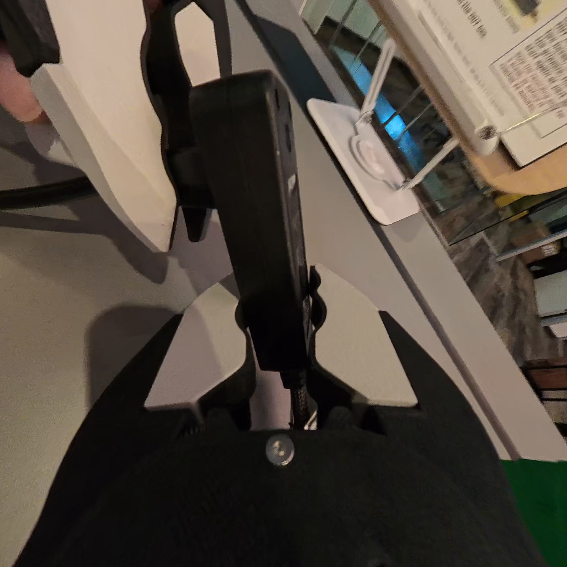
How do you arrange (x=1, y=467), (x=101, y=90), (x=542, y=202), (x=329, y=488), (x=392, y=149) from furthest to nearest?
1. (x=542, y=202)
2. (x=392, y=149)
3. (x=1, y=467)
4. (x=101, y=90)
5. (x=329, y=488)

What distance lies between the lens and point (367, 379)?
2.72 inches

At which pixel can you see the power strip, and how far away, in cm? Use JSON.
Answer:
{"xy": [245, 184], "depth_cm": 7.2}

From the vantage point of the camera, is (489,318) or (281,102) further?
(489,318)

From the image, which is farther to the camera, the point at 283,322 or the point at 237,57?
the point at 237,57

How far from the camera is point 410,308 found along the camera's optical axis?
11.98 inches

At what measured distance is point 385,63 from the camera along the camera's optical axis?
0.314 metres

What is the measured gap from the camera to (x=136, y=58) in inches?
2.83

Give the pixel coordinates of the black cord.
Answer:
(46, 190)

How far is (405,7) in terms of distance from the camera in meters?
0.228

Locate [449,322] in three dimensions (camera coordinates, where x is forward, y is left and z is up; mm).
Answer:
(342, -239, -57)

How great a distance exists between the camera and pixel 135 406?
0.204 feet

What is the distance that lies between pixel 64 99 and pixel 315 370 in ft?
0.323

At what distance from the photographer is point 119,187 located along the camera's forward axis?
0.248 feet

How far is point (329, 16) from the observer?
283.1cm

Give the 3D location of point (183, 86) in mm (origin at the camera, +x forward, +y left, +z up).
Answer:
(94, 40, 78)

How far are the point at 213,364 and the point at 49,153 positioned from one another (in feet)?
0.300

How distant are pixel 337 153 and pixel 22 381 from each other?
383 mm

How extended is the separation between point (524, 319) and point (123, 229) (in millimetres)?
3865
